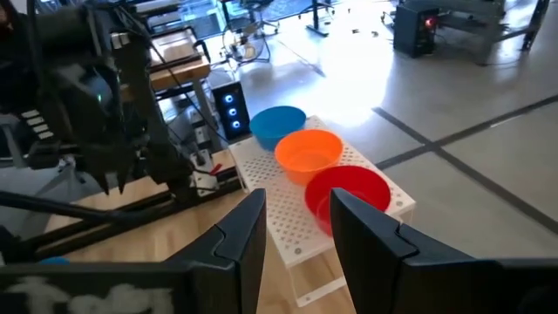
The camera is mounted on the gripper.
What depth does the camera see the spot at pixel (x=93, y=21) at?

Roughly 342 mm from the viewpoint.

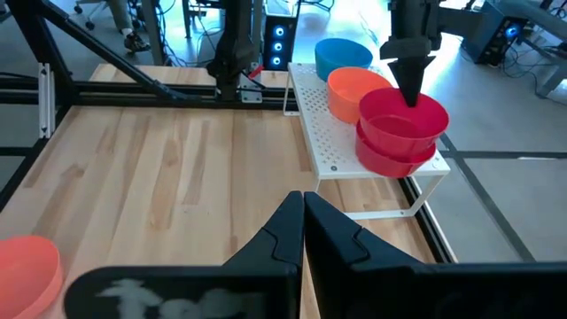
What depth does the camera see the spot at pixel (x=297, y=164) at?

Roughly 616 mm from the viewpoint.

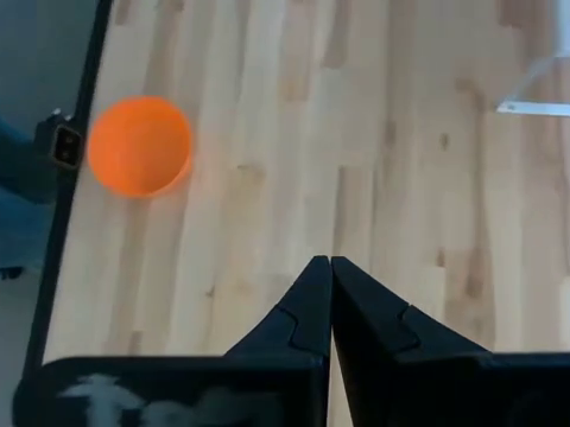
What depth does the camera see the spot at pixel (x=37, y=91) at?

Roughly 1426 mm from the viewpoint.

